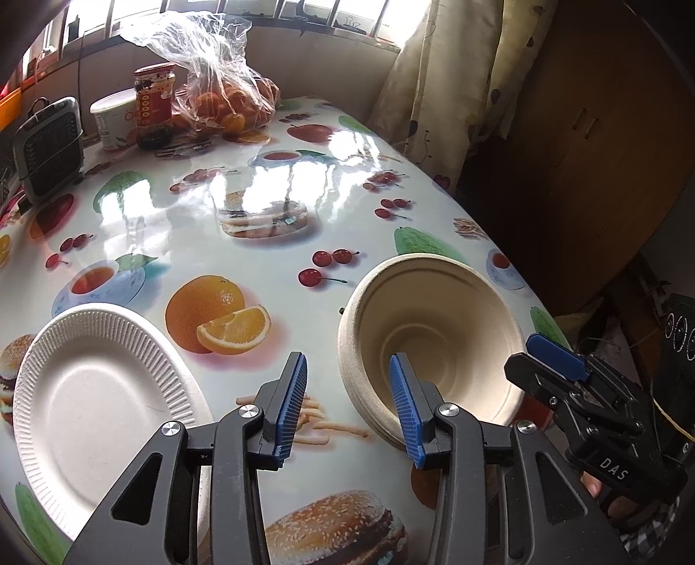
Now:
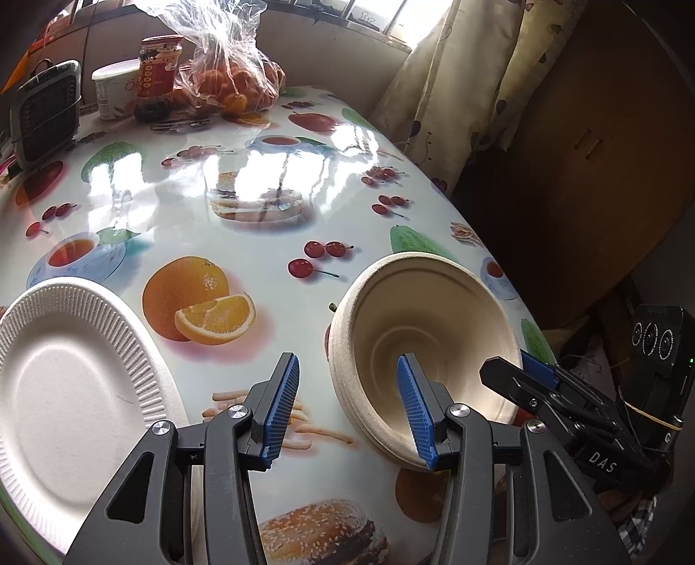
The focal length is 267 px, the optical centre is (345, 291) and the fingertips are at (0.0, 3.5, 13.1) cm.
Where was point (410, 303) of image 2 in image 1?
[414, 301]
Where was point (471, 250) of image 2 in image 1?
[475, 243]
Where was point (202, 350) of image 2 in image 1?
[224, 360]
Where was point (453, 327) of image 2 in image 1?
[457, 322]
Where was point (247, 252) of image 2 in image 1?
[259, 266]
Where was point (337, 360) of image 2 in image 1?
[344, 359]
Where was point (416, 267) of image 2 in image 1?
[416, 267]
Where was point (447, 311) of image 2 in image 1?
[449, 306]
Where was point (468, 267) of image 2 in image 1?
[469, 263]
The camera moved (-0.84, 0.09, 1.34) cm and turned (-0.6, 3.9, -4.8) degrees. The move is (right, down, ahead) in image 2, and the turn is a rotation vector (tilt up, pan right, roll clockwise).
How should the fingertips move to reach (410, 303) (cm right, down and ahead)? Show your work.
In image 1: (414, 301)
Lens distortion: small
Without the rotation = (414, 301) rotated by (0.6, -3.9, 4.8) degrees = (394, 303)
Parallax in x = 394 − 410 = -16 px
Pixels from centre = 394 − 345 = 49 px
Depth = (focal length × move right − pixels from centre × move ahead) / parallax = (267 × (-0.84) − 49 × 1.34) / (-16) = (-224.28 − 65.66) / (-16) = -289.94 / (-16) = 18.1 cm
Right of the camera = (x − centre x) × depth / focal length = (410 − 345) × 18.1 / 267 = 4.4 cm
Down from the camera = (y − centre y) × depth / focal length = (303 − 291) × 18.1 / 267 = 0.8 cm
Offset = (right, down, depth) − fingertips = (4.4, 0.8, 18.1) − (0.0, 3.5, 13.1) = (4.4, -2.7, 5.0) cm
Would the fingertips close on that exact spot? no
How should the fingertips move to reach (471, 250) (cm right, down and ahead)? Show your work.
In image 1: (475, 243)
Lens distortion: too large to triangulate
Depth ≈ 32.2 cm
Right of the camera ≈ 16.5 cm
Down from the camera ≈ -5.4 cm
Offset = (right, down, depth) − fingertips = (16.5, -5.4, 32.2) − (0.0, 3.5, 13.1) = (16.5, -8.9, 19.1) cm
Would the fingertips close on that exact spot? no
